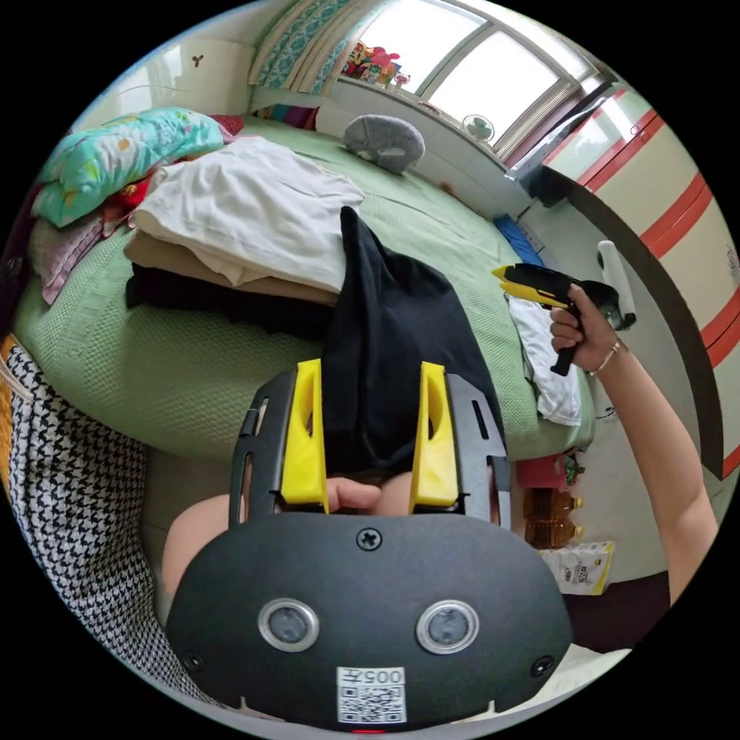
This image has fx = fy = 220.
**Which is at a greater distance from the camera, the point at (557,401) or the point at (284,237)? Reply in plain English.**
Looks like the point at (557,401).

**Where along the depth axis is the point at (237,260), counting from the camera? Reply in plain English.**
Looks like 7.7 inches.

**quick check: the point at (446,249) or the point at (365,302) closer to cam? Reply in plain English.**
The point at (365,302) is nearer the lens.

